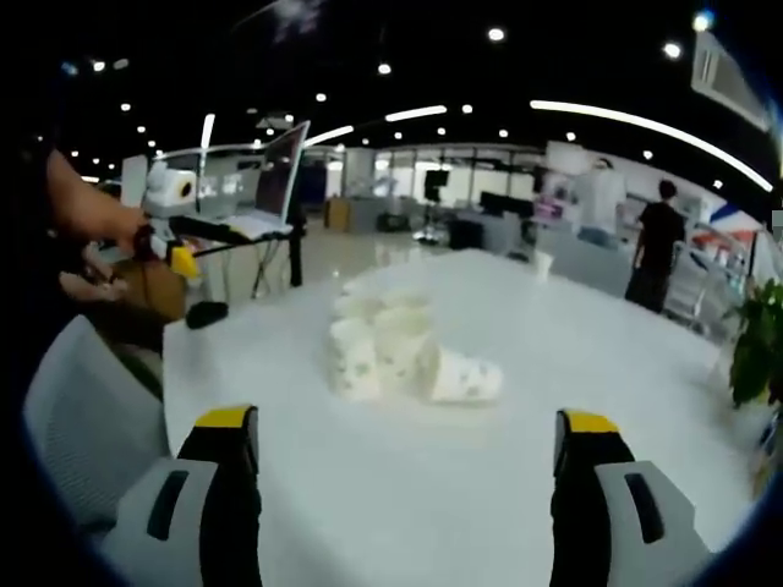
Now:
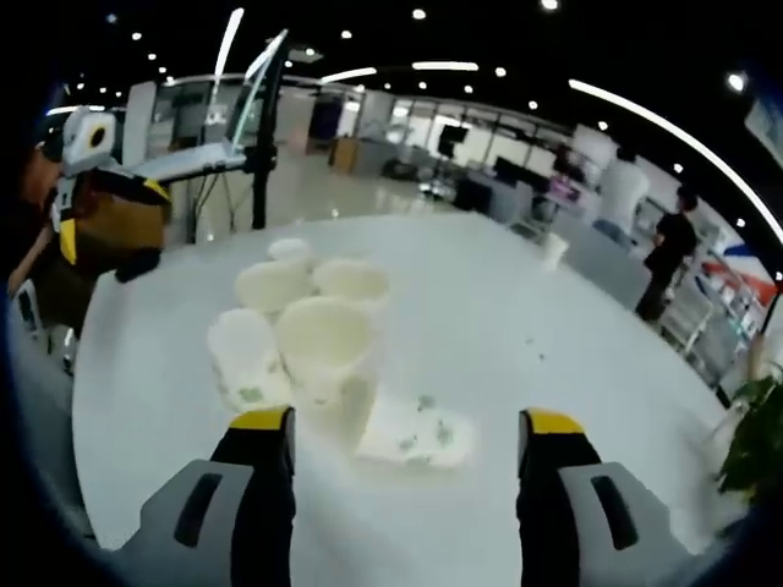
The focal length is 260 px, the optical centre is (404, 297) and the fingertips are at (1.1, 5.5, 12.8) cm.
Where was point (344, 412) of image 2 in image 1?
[417, 377]
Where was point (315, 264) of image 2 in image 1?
[378, 296]
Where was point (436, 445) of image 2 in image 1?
[480, 377]
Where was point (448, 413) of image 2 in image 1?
[483, 359]
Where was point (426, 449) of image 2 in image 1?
[474, 381]
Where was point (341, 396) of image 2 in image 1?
[415, 365]
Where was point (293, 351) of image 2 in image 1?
[384, 339]
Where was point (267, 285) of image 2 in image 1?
[354, 307]
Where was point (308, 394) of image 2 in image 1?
[394, 369]
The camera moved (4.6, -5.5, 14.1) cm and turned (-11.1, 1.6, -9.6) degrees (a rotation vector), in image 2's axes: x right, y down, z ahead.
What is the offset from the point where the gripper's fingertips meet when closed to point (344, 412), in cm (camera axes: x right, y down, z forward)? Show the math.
In image 1: (417, 377)
Lens distortion: small
Corrected for the turn = (417, 377) rotated by (11.1, -1.6, 9.6) degrees = (401, 325)
Shift in y = 325 - 412 = -87 px
Pixels from centre = 325 - 297 = 28 px
Depth = (focal length * move down - pixels from centre * move ahead) / shift = (260 * (-5.5) - 28 * 14.1) / (-87) = (-1430 - 394.8) / (-87) = -1824.8 / (-87) = 21.0 cm
Right of the camera ~ -5.3 cm
Down from the camera ~ 10.2 cm
From the fingertips = (right, down, depth) - fingertips = (-5.3, 10.2, 21.0) - (1.1, 5.5, 12.8) = (-6.4, 4.7, 8.2) cm
Would closing now pinch that exact spot? no
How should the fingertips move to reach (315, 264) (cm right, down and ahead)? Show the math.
In image 1: (378, 296)
Lens distortion: too large to triangulate
Estimated depth ~ 25.0 cm
Right of the camera ~ -9.0 cm
Down from the camera ~ -3.3 cm
From the fingertips = (right, down, depth) - fingertips = (-9.0, -3.3, 25.0) - (1.1, 5.5, 12.8) = (-10.1, -8.8, 12.2) cm
Would closing now pinch that exact spot? no
